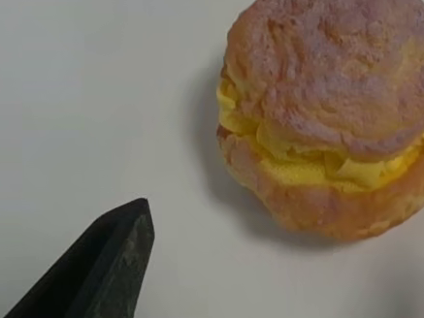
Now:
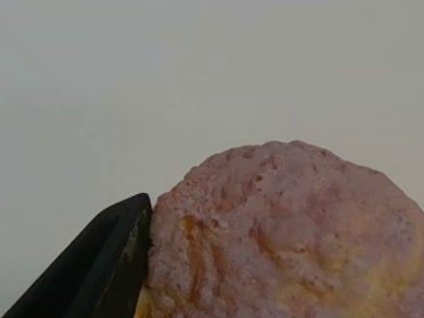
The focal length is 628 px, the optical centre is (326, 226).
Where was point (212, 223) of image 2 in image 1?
[291, 22]
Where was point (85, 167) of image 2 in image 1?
[173, 18]
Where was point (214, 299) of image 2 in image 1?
[297, 75]
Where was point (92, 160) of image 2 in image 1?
[178, 12]
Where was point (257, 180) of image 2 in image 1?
out of view
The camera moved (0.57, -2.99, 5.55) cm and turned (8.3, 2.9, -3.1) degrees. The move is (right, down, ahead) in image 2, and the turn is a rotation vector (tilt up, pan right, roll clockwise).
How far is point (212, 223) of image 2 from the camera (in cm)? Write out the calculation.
Match in image 1: (291, 22)
Lens distortion: small
Without the rotation = (291, 22) rotated by (-8.3, -2.9, 3.1) degrees = (269, 116)
Shift in y = 116 - 223 = -107 px
Pixels from centre = 116 - 226 = -110 px
Depth = (focal length × move down - pixels from centre × move ahead) / shift = (628 × (-2.99) - (-110) × 5.55) / (-107) = (-1877.72 - (-610.5)) / (-107) = -1267.22 / (-107) = 11.8 cm
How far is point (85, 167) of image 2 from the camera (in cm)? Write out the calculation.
Match in image 1: (173, 18)
Lens distortion: small
Without the rotation = (173, 18) rotated by (-8.3, -2.9, 3.1) degrees = (154, 104)
Shift in x = 154 - 85 = 69 px
Pixels from centre = 154 - 326 = -172 px
Depth = (focal length × move right - pixels from centre × move ahead) / shift = (628 × 0.57 - (-172) × 5.55) / 69 = (357.96 - (-954.6)) / 69 = 1312.56 / 69 = 19.0 cm
